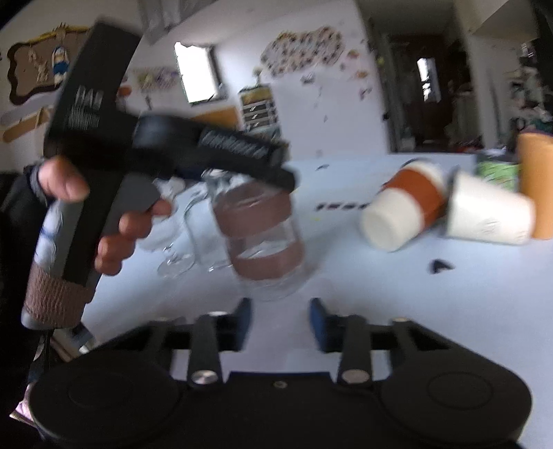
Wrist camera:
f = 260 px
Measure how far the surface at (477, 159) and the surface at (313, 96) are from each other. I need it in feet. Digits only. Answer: 8.1
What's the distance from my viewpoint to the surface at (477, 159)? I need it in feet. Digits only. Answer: 0.8
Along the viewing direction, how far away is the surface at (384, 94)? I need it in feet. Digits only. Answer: 7.1
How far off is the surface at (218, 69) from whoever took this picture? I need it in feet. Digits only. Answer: 8.4
